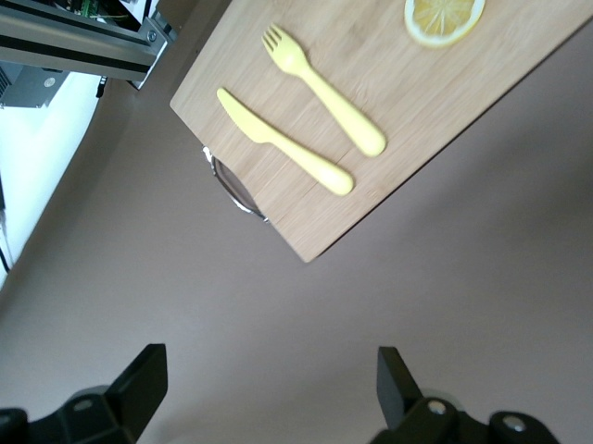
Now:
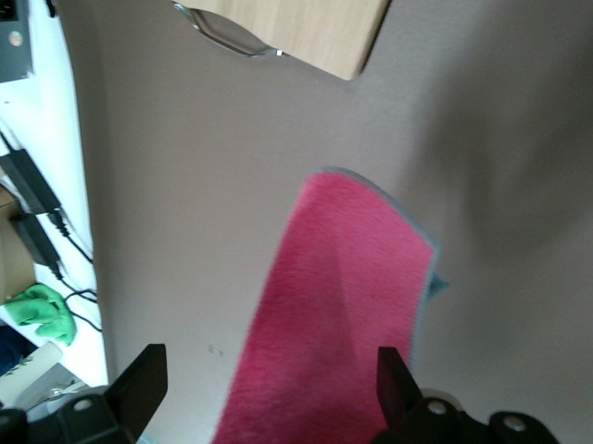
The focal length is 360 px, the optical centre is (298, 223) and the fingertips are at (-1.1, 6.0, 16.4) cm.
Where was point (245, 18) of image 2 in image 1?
[252, 187]
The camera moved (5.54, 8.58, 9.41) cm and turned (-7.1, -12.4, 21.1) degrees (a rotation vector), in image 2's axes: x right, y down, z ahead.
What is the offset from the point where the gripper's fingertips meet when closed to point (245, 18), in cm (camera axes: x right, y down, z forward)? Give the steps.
Match in image 1: (252, 187)
Lens distortion: small
With the camera's turn undone = (252, 187) rotated by (7.1, 12.4, -21.1) degrees = (310, 148)
Shift in y = 148 - 18 = 130 px
Pixels from centre = 148 - 223 = -75 px
Depth = (focal length * move down - pixels from centre * move ahead) / shift = (360 * 8.58 - (-75) * 9.41) / 130 = (3088.8 - (-705.75)) / 130 = 3794.55 / 130 = 29.2 cm
Right of the camera ≈ -4.4 cm
Down from the camera ≈ -16.9 cm
Offset = (right, down, depth) - fingertips = (-4.4, -16.9, 29.2) - (-1.1, 6.0, 16.4) = (-3.3, -22.9, 12.8) cm
Would closing now pinch that exact spot? no
